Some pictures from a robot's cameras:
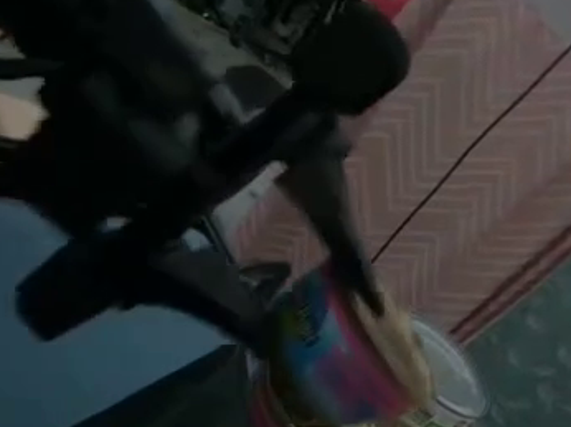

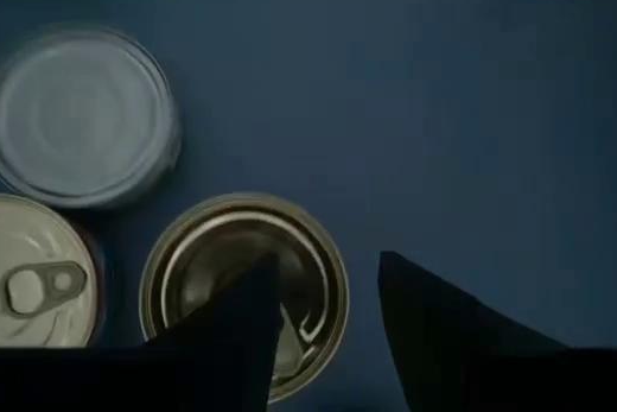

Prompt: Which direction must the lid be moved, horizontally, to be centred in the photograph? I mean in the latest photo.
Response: right

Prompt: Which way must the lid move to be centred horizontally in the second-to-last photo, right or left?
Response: left

